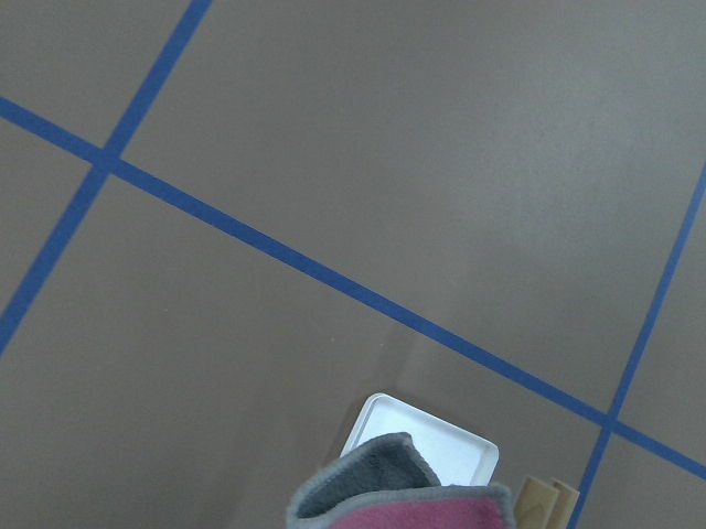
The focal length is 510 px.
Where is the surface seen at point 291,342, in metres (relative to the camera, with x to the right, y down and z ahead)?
(-0.039, 0.047, 0.320)

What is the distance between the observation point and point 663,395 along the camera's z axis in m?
0.41

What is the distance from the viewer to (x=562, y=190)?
1.264 feet

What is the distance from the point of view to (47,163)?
279 millimetres

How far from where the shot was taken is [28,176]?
0.907 ft

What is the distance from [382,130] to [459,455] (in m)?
0.23

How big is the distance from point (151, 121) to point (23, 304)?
0.402 ft

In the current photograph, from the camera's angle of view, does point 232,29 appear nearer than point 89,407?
No

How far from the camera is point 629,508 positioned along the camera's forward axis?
15.82 inches

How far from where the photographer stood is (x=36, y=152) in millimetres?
278

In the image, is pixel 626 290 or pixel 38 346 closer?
pixel 38 346

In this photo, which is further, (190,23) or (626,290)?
(626,290)

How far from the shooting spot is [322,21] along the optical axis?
329mm

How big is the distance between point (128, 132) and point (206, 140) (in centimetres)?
4.3

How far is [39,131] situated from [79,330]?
0.363ft

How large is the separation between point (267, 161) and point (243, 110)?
33mm

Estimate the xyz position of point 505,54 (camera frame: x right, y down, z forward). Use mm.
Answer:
(110, -154, 371)

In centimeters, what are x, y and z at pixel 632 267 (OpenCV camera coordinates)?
(22.1, 0.0, 40.6)

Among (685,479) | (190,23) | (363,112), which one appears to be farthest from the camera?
(685,479)

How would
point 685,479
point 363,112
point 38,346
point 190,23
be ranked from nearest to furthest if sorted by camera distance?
1. point 38,346
2. point 190,23
3. point 363,112
4. point 685,479

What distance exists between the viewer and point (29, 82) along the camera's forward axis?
10.90 inches

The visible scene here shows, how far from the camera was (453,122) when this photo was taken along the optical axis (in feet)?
1.17

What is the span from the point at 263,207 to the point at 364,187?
0.07 meters
